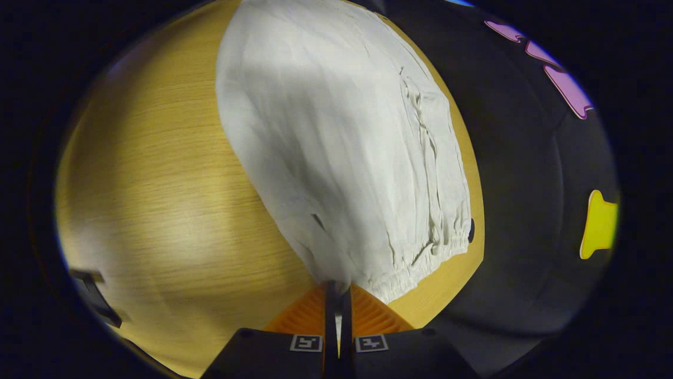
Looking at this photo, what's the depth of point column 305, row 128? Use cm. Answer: 13.0 cm
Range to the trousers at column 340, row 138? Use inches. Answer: 5.7 in
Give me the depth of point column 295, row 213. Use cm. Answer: 12.2 cm
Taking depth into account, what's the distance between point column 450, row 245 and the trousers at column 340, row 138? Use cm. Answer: 21.7 cm
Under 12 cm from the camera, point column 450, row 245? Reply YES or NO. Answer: NO
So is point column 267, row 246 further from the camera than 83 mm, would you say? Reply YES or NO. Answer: YES
